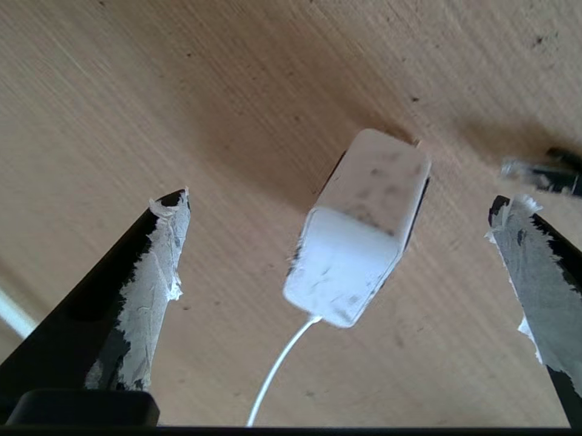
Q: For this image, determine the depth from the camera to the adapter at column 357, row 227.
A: 11.3 cm.
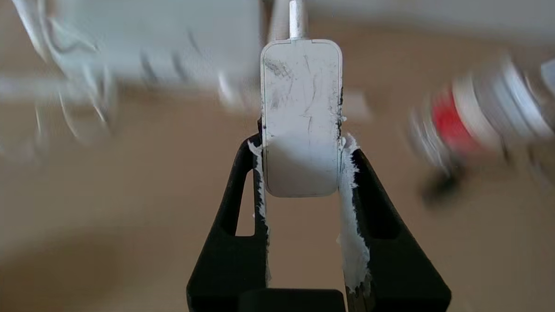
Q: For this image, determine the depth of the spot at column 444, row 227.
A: 37.4 cm.
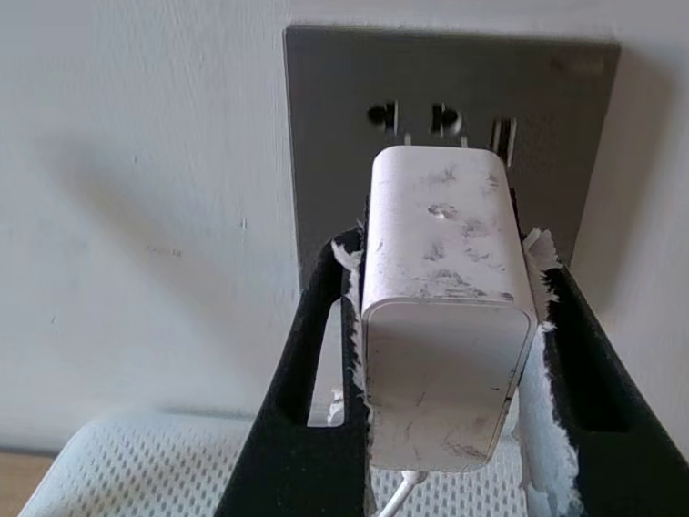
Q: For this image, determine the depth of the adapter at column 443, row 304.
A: 9.5 cm.
